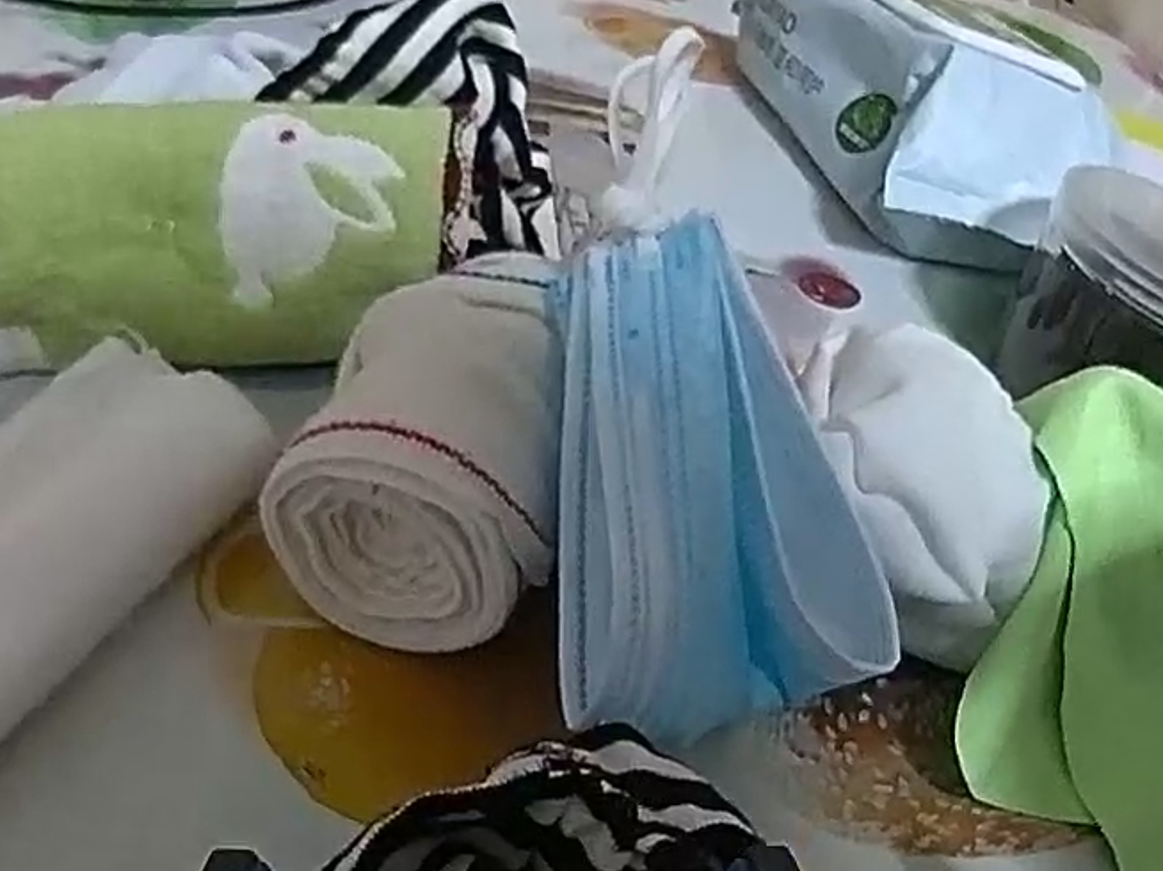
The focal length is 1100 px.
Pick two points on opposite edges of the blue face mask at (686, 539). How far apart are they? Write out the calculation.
Physical size ≈ 7.9 cm
Opposite edges: (584, 255), (750, 715)
Apparent size = √((750 - 584)² + (715 - 255)²) = 489 px
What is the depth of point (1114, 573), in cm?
18.8
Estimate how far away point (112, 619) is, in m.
0.180
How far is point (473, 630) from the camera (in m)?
0.177
